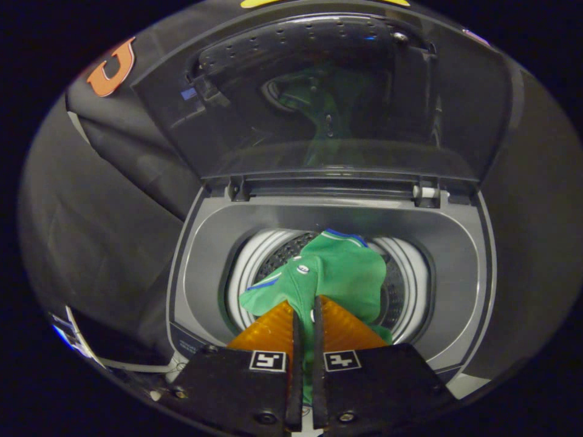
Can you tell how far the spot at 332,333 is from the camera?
Around 84 millimeters
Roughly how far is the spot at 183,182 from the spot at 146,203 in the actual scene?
Around 211 millimeters
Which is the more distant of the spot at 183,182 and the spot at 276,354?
The spot at 183,182
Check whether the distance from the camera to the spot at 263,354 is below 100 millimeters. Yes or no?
Yes
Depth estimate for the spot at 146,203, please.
Around 686 millimeters
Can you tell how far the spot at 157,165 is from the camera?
Around 644 millimeters
